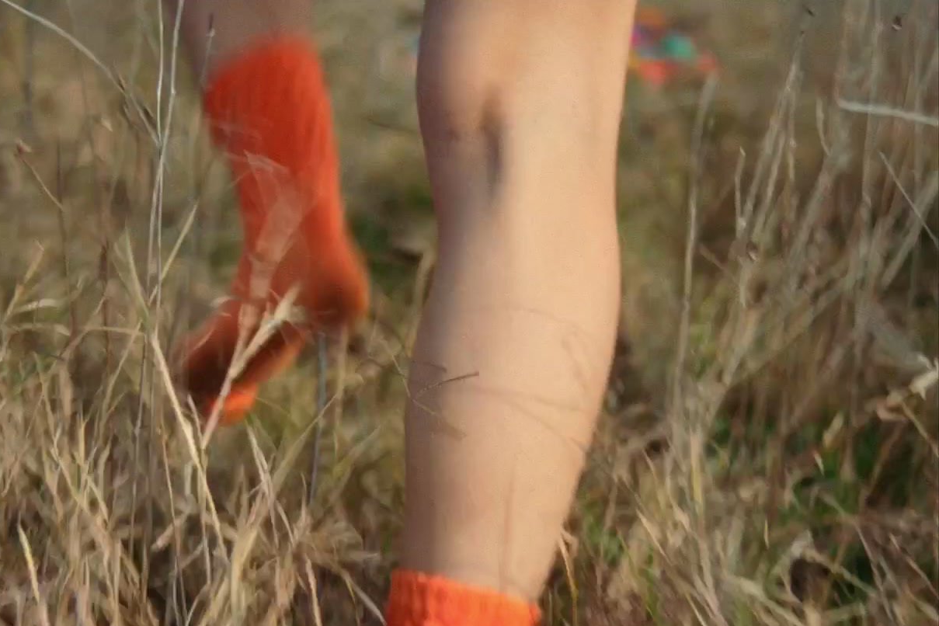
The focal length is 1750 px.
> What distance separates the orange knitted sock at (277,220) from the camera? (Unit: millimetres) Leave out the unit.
1192
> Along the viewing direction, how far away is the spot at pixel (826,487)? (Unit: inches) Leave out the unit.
47.5
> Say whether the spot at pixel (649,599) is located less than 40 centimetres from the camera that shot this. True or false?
false
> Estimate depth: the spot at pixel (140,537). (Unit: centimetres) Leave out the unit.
110.3
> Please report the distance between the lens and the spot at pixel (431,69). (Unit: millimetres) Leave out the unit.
1016
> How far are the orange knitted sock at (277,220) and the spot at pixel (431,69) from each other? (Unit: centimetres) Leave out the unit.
21.3
